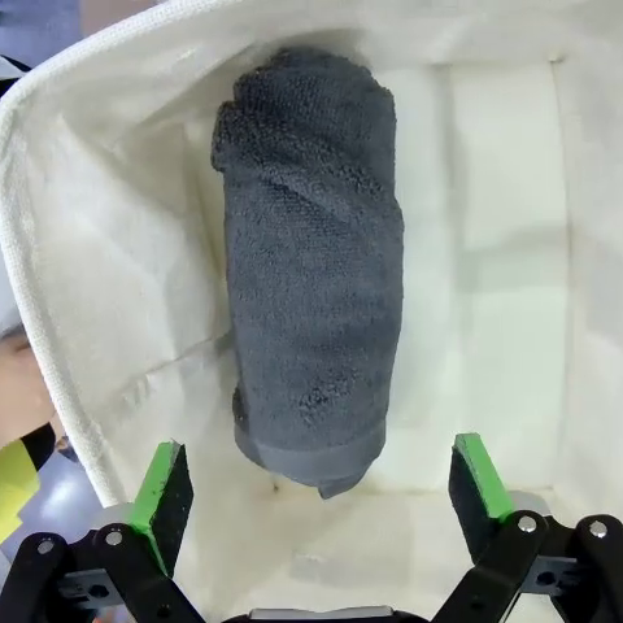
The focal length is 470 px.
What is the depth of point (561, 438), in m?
0.255
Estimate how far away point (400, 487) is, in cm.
30.0
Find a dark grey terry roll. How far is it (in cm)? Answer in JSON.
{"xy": [312, 260], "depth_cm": 18.0}
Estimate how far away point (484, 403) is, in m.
0.263
